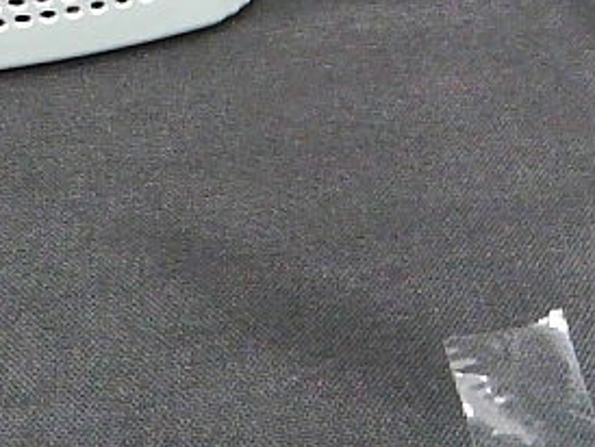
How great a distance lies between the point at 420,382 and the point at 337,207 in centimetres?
7.7

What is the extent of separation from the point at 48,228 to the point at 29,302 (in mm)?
31

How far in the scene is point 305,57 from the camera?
1.507 feet

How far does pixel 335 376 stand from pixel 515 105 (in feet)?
0.459

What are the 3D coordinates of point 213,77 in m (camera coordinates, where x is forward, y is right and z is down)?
(0.456, -0.036, -0.062)

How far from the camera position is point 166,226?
0.419 metres

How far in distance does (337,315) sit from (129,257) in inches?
3.24

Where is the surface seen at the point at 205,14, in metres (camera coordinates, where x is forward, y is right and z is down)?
(0.460, -0.040, -0.091)

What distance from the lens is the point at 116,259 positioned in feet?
1.352

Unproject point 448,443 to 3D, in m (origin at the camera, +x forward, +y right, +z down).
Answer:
(0.369, 0.050, 0.072)

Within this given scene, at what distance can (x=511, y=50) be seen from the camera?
456mm

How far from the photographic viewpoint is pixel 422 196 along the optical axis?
0.420 metres

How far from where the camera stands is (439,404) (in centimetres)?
37.6

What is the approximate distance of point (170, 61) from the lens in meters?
0.462

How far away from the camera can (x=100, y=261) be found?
412 mm

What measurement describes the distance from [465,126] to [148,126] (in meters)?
0.131

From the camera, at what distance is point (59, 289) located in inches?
15.99

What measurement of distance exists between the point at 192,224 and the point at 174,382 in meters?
0.064
